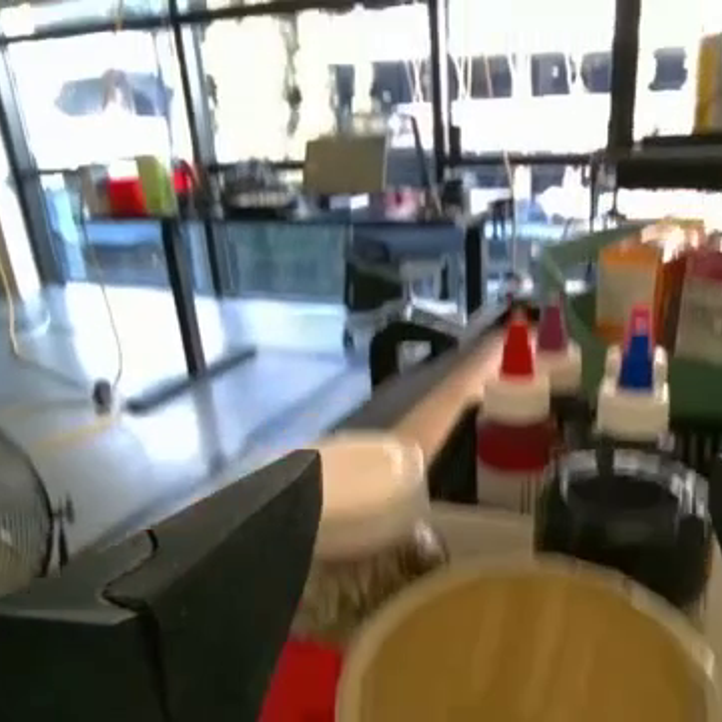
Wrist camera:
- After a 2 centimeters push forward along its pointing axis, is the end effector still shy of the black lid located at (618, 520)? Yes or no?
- Yes
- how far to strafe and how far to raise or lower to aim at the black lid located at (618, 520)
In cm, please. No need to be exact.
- The move is 3 centimeters to the right and 3 centimeters down.
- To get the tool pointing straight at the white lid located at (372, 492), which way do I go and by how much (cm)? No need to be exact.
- The move is 3 centimeters to the left and 3 centimeters down.
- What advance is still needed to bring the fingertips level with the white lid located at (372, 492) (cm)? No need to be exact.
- Estimated 5 centimeters.
